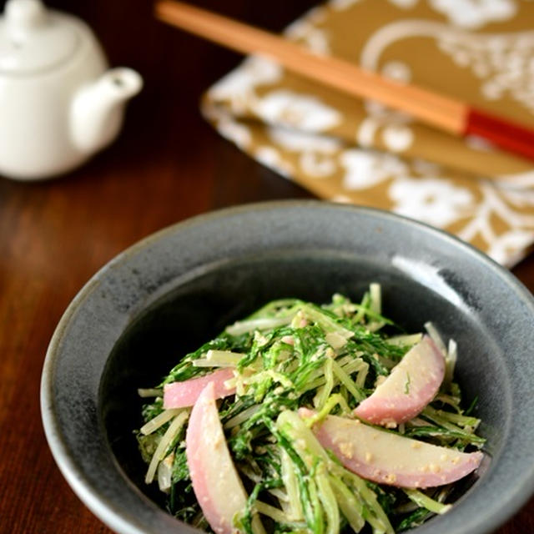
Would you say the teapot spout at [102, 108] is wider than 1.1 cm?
yes
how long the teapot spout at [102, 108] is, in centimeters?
3.8 cm
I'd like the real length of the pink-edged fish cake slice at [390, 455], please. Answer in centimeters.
5.2 cm
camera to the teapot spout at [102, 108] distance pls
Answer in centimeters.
55.5 cm
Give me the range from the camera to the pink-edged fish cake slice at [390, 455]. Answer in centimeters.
38.5 cm
